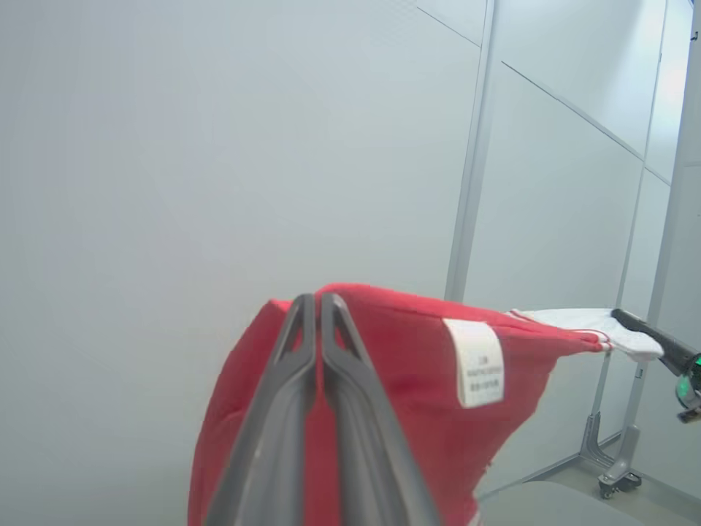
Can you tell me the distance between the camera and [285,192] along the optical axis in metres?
0.515

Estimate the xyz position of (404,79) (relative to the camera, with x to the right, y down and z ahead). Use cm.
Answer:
(8.6, -29.1, 58.9)

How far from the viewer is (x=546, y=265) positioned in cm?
85.2

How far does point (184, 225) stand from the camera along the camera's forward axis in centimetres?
45.2

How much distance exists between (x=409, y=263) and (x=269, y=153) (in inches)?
11.98

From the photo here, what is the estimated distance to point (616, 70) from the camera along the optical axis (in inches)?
34.77

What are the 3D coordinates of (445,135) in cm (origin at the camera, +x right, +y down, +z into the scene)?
(16.4, -22.2, 64.8)

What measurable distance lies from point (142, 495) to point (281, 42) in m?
0.659

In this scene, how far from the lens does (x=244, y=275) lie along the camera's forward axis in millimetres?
499

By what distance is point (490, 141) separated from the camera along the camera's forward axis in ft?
2.277

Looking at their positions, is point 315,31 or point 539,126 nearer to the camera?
point 315,31

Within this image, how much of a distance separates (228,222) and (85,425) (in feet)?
1.052

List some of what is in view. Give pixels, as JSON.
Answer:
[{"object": "garment", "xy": [411, 379]}]

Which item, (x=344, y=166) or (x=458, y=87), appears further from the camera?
(x=458, y=87)

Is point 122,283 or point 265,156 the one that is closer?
point 122,283

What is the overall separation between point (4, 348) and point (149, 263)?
18.6 cm

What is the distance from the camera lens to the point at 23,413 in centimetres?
38.7

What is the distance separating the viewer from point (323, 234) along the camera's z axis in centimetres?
55.5
